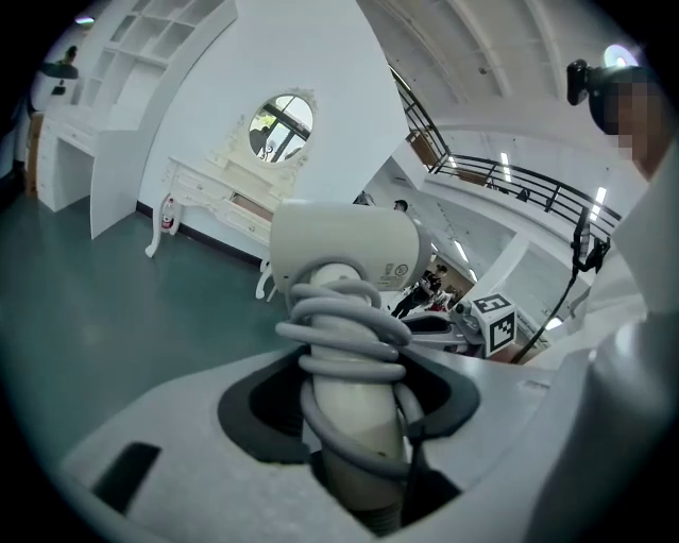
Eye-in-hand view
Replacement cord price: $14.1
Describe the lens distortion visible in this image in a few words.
Strong fisheye distortion with dark corners
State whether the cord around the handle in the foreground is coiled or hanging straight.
Coiled around the handle
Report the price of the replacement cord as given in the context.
$14.1
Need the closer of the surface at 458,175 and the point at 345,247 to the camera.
The point at 345,247
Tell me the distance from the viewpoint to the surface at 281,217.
~11.8 centimetres
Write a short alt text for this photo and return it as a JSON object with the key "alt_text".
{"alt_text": "Fisheye view of a pale appliance with a coiled grey cord around its handle, in a white room with a dark green floor and a round mirror."}
